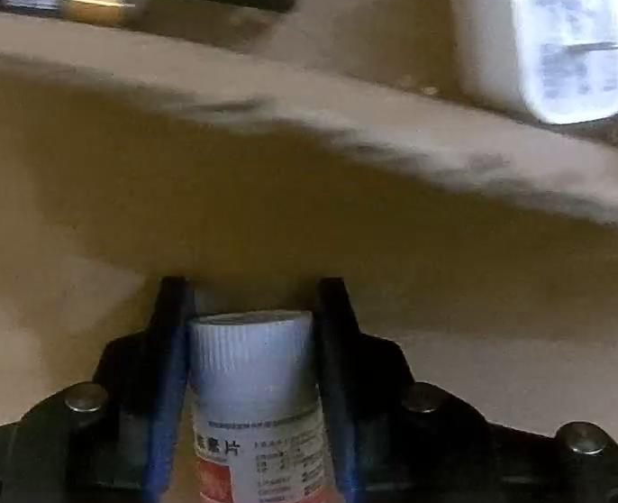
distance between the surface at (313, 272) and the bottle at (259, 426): 3.7 centimetres
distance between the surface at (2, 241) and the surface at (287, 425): 7.8 centimetres
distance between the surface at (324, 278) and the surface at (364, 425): 4.5 centimetres
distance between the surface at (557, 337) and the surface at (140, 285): 10.4 centimetres
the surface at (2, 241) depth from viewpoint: 11.8 centimetres
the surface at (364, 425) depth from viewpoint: 8.5 centimetres
